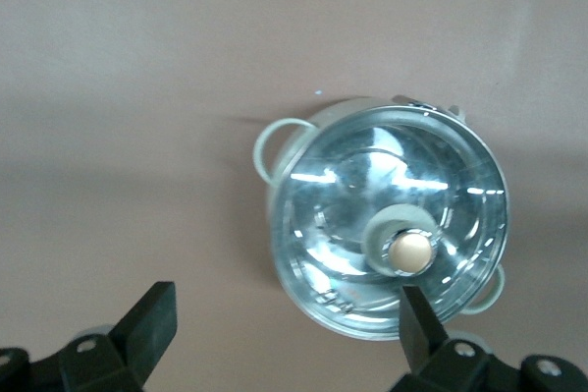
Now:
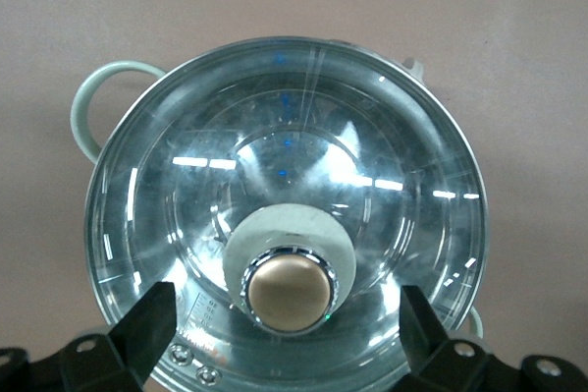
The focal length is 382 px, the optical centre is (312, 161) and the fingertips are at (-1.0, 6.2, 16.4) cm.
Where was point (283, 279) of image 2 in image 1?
[410, 246]
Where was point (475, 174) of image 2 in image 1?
[499, 177]
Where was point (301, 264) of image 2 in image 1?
[418, 237]
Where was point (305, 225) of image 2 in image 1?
[411, 215]
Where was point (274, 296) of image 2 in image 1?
[405, 255]
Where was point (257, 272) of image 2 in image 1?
[394, 243]
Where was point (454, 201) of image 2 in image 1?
[484, 194]
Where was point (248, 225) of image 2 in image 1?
[379, 217]
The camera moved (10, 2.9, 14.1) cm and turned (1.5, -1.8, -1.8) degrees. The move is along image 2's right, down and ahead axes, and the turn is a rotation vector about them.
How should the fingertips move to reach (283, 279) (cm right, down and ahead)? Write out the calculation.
Match in image 1: (410, 246)
Lens distortion: small
With the camera's turn undone = (410, 246) rotated by (-1.5, 1.8, 1.8) degrees = (421, 261)
Disparity in x = 421 - 283 = 138 px
Pixels from centre = 421 - 312 = 109 px
Depth = (focal length × move right - pixels from centre × move ahead) / disparity = (382 × 10 - 109 × 14.1) / 138 = (3820 - 1536.9) / 138 = 2283.1 / 138 = 16.5 cm
Right of the camera = (x - centre x) × depth / focal length = (283 - 312) × 16.5 / 382 = -1.3 cm
Down from the camera = (y - centre y) × depth / focal length = (279 - 161) × 16.5 / 382 = 5.1 cm
From the fingertips = (right, down, depth) - fingertips = (-1.3, 5.1, 16.5) - (-1.0, 6.2, 16.4) = (-0.3, -1.1, 0.1) cm
Would closing now pinch that exact spot? maybe
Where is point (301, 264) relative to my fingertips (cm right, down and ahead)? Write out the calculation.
Match in image 1: (418, 237)
Lens distortion: small
With the camera's turn undone = (418, 237) rotated by (-1.5, 1.8, 1.8) degrees = (429, 252)
Disparity in x = 429 - 301 = 128 px
Pixels from centre = 429 - 312 = 117 px
Depth = (focal length × move right - pixels from centre × move ahead) / disparity = (382 × 10 - 117 × 14.1) / 128 = (3820 - 1649.7) / 128 = 2170.3 / 128 = 17.0 cm
Right of the camera = (x - centre x) × depth / focal length = (301 - 312) × 17.0 / 382 = -0.5 cm
Down from the camera = (y - centre y) × depth / focal length = (264 - 161) × 17.0 / 382 = 4.6 cm
From the fingertips = (right, down, depth) - fingertips = (-0.5, 4.6, 17.0) - (-1.0, 6.2, 16.4) = (0.5, -1.6, 0.6) cm
Would closing now pinch that exact spot? maybe
